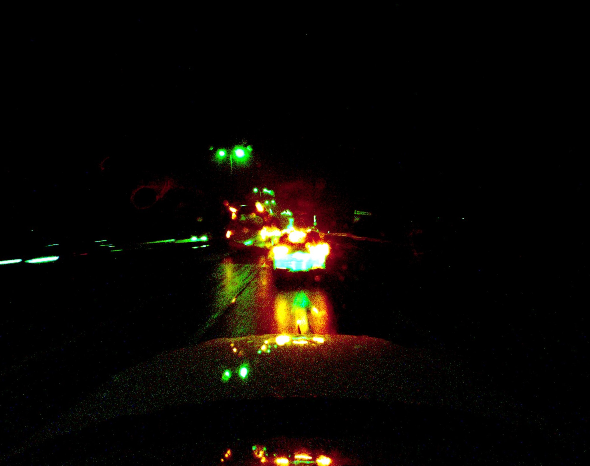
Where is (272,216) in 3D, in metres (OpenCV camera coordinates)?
(-2.09, -1.50, 25.52)

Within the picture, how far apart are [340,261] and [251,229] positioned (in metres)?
7.15

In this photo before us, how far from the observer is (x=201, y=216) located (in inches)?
3084

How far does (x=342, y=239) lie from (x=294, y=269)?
90.0 feet

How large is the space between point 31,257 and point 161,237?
2519cm

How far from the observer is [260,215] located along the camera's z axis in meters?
18.1

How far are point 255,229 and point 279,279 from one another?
1004cm

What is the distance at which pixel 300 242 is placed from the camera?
8478 mm

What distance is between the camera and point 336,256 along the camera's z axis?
1572cm

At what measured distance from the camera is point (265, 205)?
18228mm

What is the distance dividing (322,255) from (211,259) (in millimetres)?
7916

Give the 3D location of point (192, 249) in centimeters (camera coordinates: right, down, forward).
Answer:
(-663, 105, 1781)

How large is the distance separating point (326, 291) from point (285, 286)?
1390 millimetres

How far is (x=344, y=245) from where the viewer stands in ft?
92.1

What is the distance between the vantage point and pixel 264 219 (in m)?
18.1

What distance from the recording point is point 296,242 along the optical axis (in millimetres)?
8447

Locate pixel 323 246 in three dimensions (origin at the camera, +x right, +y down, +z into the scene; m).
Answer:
(0.91, 0.42, 8.92)

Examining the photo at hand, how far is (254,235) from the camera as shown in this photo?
18076mm
